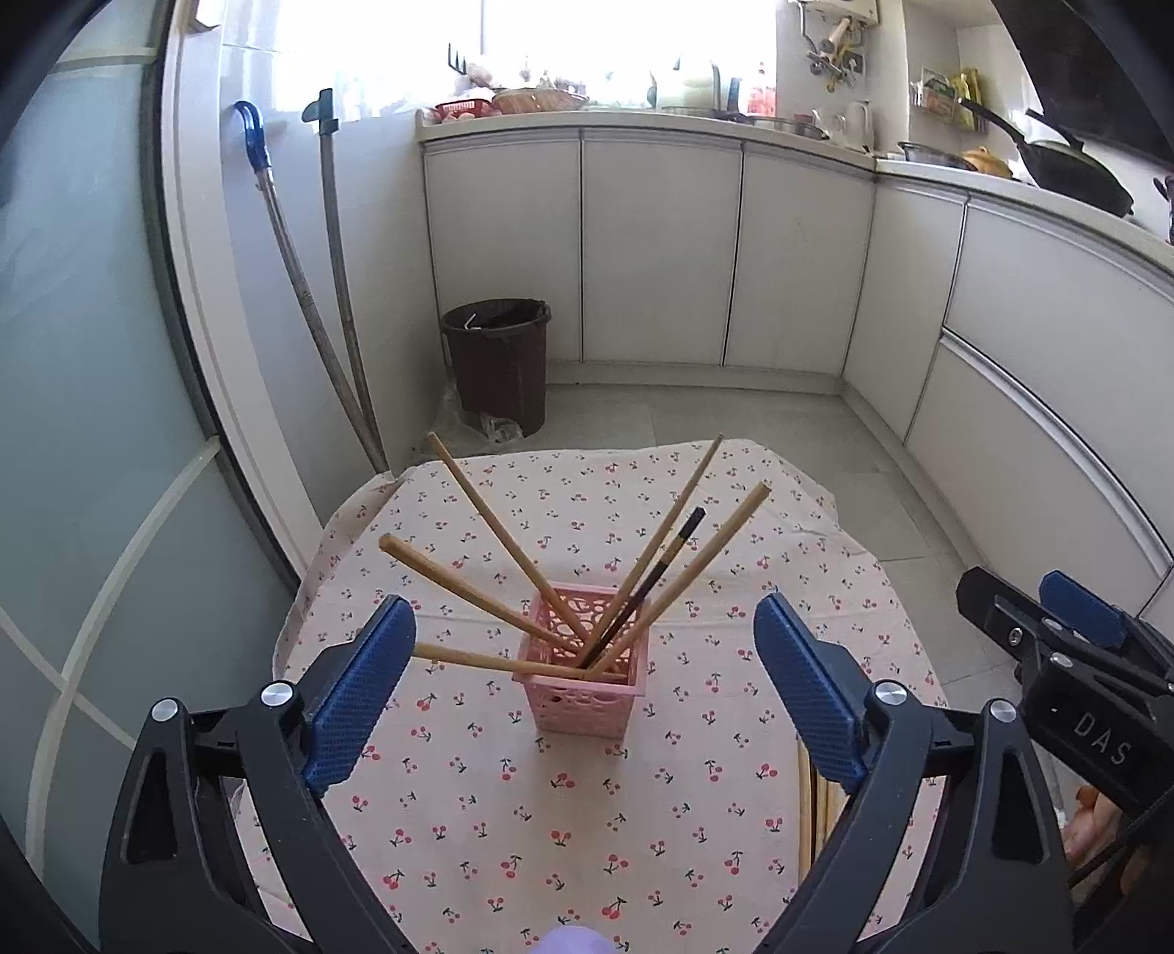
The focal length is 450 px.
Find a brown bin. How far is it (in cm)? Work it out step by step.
Location: (500, 360)
Edge pixels: (451, 363), (546, 369)
Apparent size = √((546 - 451)² + (369 - 363)²) = 95 px
True size ≈ 22.2 cm
Distance = focal length · true size / apparent size = 450 · 22.2 / 95 = 105.2 cm
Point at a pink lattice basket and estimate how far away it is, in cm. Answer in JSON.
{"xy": [584, 687], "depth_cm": 24.1}
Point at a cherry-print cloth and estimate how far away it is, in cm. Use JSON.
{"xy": [514, 823], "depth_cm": 24.8}
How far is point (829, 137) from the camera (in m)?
0.986
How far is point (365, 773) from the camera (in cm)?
26.5
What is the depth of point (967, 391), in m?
0.683
